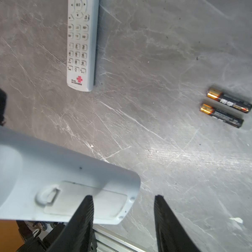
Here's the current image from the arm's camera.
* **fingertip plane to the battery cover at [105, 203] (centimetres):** 1.0
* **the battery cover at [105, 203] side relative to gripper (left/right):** left
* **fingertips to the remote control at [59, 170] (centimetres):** 4.6
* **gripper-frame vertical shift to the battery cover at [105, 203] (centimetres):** down: 1.5
